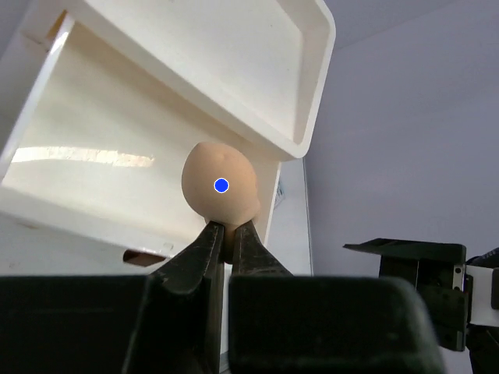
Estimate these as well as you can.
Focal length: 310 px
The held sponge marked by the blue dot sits 13.0cm from the camera.
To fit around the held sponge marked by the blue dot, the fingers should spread 4.0cm.
